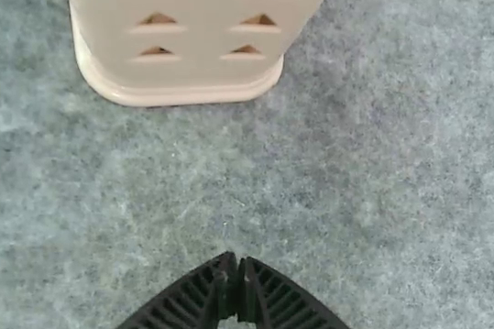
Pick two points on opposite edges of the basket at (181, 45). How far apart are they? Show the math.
Actual size: about 7.3 cm
Opposite edges: (74, 43), (292, 43)
Apparent size = 292 - 74 = 218 px
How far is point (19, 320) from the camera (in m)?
0.122
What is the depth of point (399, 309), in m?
0.158
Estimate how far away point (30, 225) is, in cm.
12.7
